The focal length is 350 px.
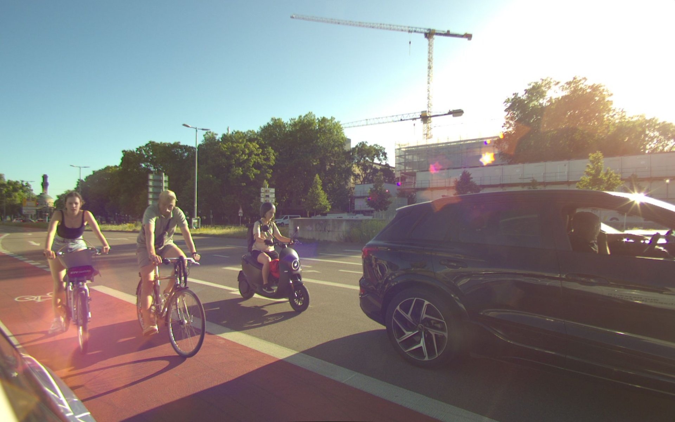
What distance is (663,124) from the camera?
170ft

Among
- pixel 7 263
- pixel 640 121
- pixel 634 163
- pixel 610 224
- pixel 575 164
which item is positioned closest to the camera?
pixel 610 224

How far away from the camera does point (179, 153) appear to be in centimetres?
7623

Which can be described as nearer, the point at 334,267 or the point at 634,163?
the point at 334,267

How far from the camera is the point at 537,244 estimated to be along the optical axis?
2.81 m

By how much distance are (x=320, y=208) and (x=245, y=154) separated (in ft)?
90.8

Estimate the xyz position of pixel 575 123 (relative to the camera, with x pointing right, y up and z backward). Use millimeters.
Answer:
(32662, 11285, -47075)

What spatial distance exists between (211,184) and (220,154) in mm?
6636

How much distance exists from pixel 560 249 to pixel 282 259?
4.09 metres

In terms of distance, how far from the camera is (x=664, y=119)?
176 feet

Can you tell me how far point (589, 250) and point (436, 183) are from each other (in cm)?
5163

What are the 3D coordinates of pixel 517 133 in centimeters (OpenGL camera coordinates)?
(2791, 1118, -5292)

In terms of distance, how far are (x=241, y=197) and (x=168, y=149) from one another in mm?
24678

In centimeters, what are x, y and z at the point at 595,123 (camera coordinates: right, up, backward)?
(3444, 1095, -4584)

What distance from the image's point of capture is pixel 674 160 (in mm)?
36294

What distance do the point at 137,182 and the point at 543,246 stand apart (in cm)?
8900

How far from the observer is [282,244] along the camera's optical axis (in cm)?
556

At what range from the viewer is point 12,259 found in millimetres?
12647

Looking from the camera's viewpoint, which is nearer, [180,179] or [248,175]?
[248,175]

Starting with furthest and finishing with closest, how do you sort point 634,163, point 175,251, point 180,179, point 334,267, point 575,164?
point 180,179, point 575,164, point 634,163, point 334,267, point 175,251

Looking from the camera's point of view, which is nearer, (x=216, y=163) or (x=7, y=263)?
(x=7, y=263)

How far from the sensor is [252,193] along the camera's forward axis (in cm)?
6313

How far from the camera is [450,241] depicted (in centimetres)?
329
